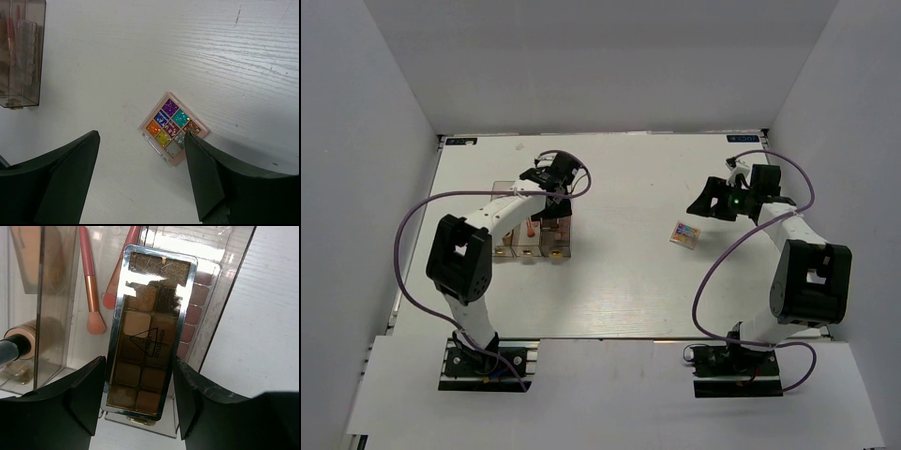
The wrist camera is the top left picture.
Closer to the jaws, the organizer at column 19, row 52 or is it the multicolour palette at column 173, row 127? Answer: the multicolour palette
